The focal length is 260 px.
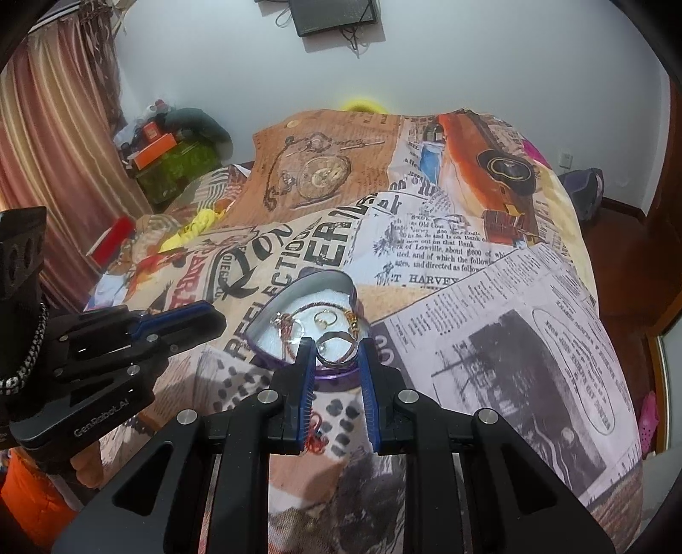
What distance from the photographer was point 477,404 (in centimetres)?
14.7

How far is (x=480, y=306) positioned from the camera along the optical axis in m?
0.201

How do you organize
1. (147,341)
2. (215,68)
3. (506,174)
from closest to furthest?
(147,341)
(506,174)
(215,68)

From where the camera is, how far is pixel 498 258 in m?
0.229

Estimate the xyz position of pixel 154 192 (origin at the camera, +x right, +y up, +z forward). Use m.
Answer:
(-1.172, 0.591, 1.385)

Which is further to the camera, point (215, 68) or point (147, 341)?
point (215, 68)

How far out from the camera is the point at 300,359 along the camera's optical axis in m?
0.100

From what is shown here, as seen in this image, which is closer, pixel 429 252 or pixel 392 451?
pixel 392 451

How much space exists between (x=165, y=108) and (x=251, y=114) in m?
0.594

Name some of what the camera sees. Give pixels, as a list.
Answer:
- silver ring (337, 350)

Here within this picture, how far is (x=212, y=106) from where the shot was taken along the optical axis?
4.226ft

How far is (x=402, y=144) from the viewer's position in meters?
0.511

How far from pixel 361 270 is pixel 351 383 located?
0.119 meters

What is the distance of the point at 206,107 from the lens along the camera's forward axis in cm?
129.5

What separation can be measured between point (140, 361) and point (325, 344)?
5.07 inches

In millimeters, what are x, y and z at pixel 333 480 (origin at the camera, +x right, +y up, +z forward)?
(1, -125, 131)

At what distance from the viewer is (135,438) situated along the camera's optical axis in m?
0.151

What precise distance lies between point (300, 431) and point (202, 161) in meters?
1.805
